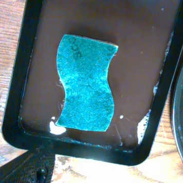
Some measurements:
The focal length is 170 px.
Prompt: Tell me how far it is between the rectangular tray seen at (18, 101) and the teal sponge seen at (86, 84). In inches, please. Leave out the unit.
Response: 3.5

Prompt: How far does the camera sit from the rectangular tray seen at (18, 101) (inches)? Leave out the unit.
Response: 9.0

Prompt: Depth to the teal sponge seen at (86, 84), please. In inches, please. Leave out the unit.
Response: 8.6

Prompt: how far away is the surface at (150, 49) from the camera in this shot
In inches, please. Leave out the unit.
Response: 8.8

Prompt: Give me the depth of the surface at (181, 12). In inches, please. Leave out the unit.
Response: 8.2

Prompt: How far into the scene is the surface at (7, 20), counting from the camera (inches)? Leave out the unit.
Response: 8.9

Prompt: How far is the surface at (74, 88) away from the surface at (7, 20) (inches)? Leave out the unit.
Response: 4.7

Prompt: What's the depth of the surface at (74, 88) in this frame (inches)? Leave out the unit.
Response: 8.7

